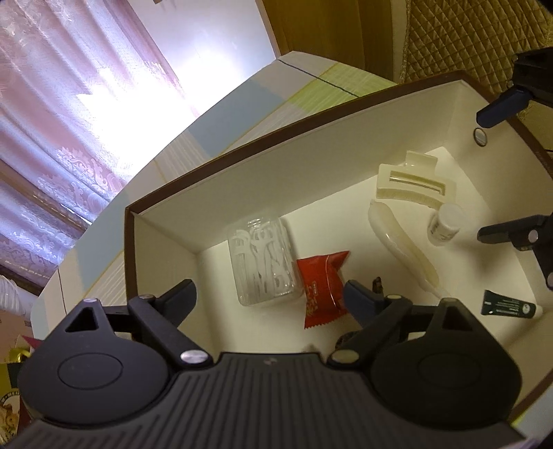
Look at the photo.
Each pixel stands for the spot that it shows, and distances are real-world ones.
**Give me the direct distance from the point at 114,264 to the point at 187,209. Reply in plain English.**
distance from the point at 114,264 to the point at 187,209 is roughly 20.3 centimeters

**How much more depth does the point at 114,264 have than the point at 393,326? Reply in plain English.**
The extra depth of the point at 114,264 over the point at 393,326 is 25.4 centimeters.

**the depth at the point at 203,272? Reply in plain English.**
In camera coordinates, the point at 203,272 has a depth of 28.0 centimeters.

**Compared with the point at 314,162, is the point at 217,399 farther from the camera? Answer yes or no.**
No

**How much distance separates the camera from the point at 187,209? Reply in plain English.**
By my estimate, the point at 187,209 is 22.2 centimeters from the camera.

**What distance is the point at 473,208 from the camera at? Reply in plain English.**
Along the camera's viewing axis, the point at 473,208 is 21.9 centimeters out.

